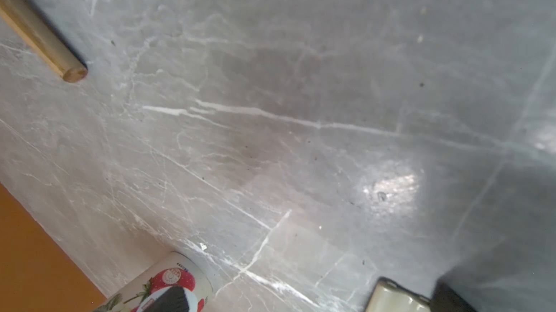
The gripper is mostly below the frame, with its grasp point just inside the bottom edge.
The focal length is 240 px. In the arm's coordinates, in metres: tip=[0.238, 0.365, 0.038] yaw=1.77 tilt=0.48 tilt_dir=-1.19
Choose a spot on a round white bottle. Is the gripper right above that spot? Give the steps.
Round white bottle: pixel (155, 288)
Where the gripper would land: (332, 253)
Gap right in the image ~ -0.111 m
Gap up in the image ~ -0.061 m
Image right, in the arm's axes = (cos(yaw), sin(yaw)) = (cos(1.77), sin(1.77)) = (-0.198, 0.980)
Image up, in the arm's axes = (-sin(yaw), cos(yaw)) = (-0.980, -0.198)
Move = gap right * image right + gap up * image up = -0.111 * (-0.198, 0.980) + (-0.061) * (-0.980, -0.198) = (0.082, -0.097) m
Goal = tip + move = (0.238, 0.365) + (0.082, -0.097) = (0.320, 0.268) m
Length of the move = sqrt(0.082**2 + (-0.097)**2) = 0.127 m
Lined up (within 0.02 m)? 0.127 >= 0.02, so no
